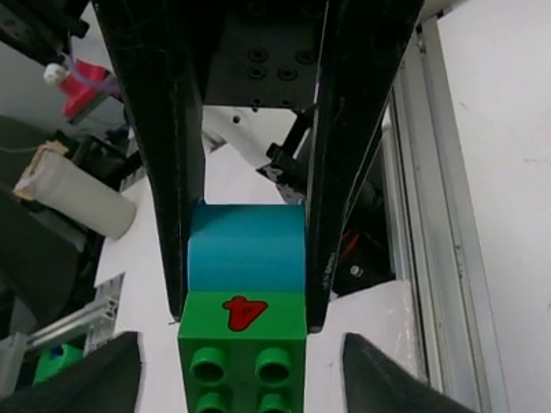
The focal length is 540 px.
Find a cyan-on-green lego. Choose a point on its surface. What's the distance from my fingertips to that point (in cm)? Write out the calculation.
Where the fingertips would meet: pixel (240, 344), depth ≈ 14.9 cm
Cyan-on-green lego: pixel (241, 339), depth ≈ 13.0 cm
Ahead = object depth - fingertip depth = 13.0 - 14.9 = -1.9 cm
Right of the fingertips ≈ 0.1 cm
Down from the fingertips ≈ -0.3 cm
Distance = √(ahead² + right² + down²) = √((-1.9)² + 0.1² + (-0.3)²) = 1.9 cm
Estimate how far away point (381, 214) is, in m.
0.575
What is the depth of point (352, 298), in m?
0.547
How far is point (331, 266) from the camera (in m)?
0.147
